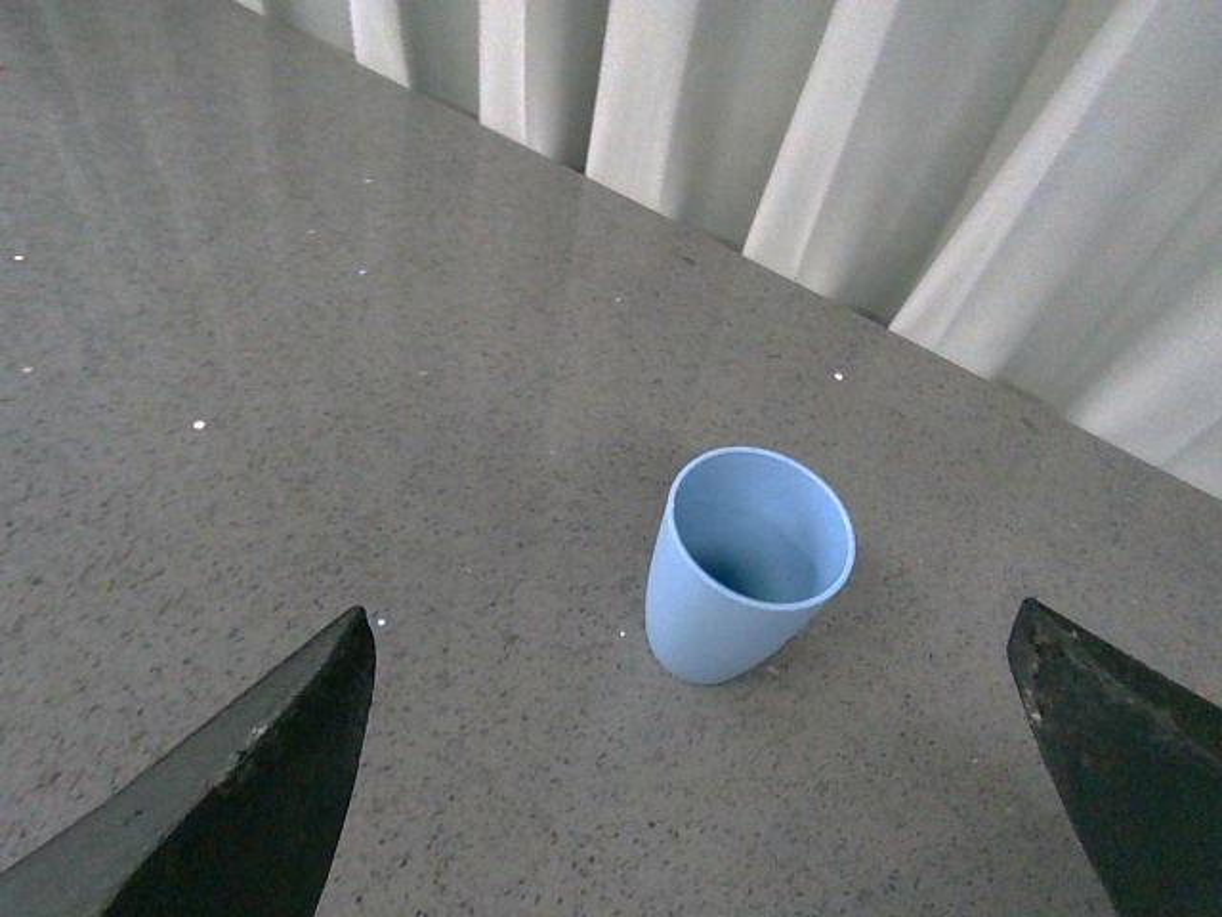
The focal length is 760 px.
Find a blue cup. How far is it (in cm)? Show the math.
Position in the image: (757, 543)
Opposite edges: (722, 681), (779, 455)
Span in the image = sqrt((779 - 722)^2 + (681 - 455)^2) = 233 px
Real span ≈ 10.5 cm
Depth = focal length * real span / span in the image = 760 * 10.5 / 233 = 34.2 cm
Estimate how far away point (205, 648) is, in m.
0.332
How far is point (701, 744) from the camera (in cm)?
34.4
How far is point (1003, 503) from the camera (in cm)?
46.8
